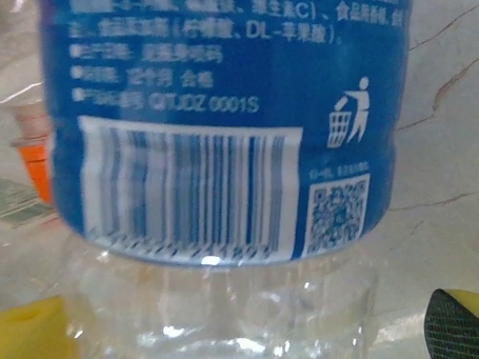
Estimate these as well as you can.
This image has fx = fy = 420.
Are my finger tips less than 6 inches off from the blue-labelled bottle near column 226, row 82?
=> Yes
